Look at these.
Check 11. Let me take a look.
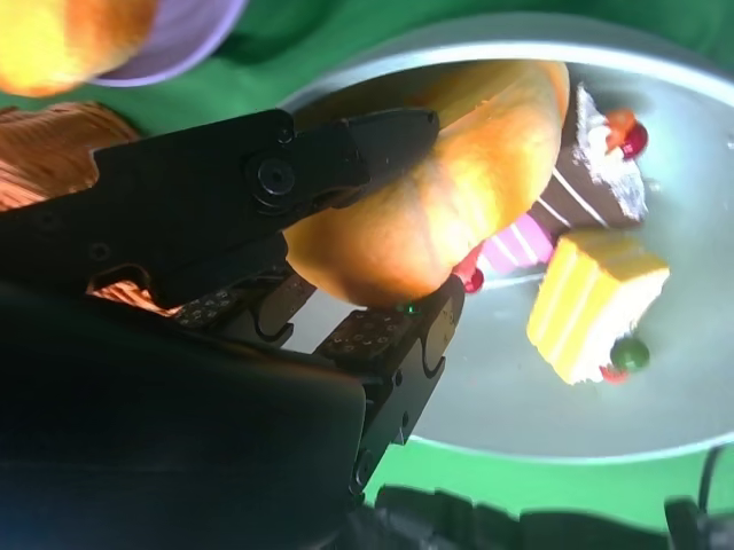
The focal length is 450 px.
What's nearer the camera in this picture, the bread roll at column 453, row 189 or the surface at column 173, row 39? The bread roll at column 453, row 189.
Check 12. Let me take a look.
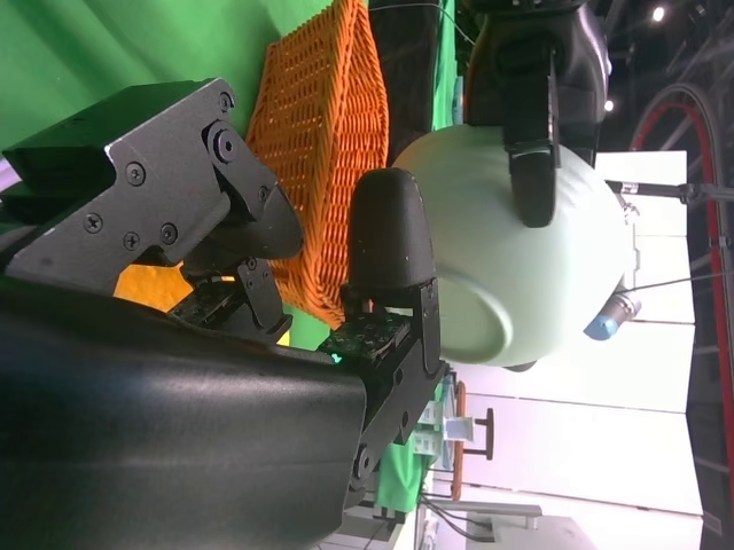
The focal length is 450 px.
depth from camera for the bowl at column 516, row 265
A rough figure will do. 27cm.
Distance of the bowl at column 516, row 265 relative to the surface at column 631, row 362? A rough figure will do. 195cm.
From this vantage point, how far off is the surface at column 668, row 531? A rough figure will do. 172cm.
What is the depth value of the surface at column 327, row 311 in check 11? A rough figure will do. 23cm.
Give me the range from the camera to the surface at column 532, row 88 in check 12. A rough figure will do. 24cm.
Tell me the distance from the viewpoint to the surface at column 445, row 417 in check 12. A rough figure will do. 91cm.
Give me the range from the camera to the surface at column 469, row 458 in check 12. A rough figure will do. 194cm.
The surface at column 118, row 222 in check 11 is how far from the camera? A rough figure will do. 6cm.
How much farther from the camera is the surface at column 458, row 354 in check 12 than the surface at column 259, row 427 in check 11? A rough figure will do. 28cm.
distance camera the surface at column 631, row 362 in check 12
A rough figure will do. 189cm.
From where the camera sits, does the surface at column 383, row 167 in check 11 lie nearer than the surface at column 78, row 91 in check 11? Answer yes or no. Yes.
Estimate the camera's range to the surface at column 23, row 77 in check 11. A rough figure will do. 16cm.
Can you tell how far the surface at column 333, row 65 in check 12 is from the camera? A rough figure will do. 32cm.
